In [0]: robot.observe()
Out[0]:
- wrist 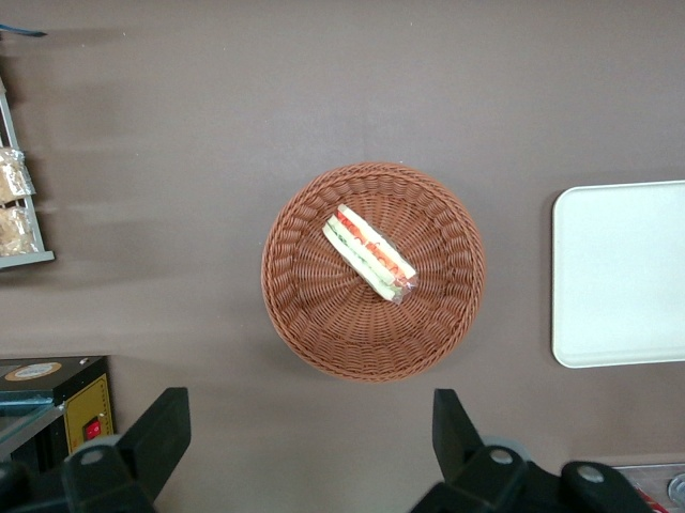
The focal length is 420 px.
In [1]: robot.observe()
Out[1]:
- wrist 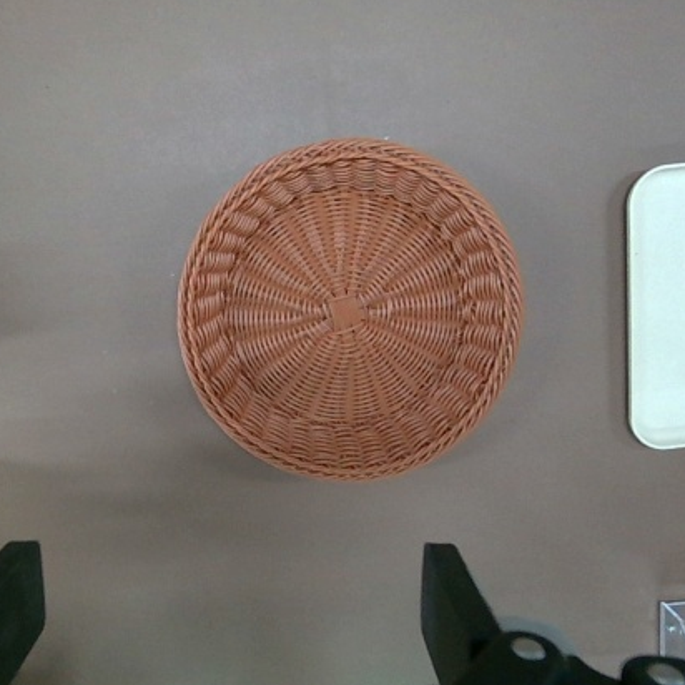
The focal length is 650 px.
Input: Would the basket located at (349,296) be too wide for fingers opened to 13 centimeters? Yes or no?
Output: Yes.
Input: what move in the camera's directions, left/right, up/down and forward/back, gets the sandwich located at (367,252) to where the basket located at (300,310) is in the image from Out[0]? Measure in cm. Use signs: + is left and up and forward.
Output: (9.0, -7.9, 9.0)
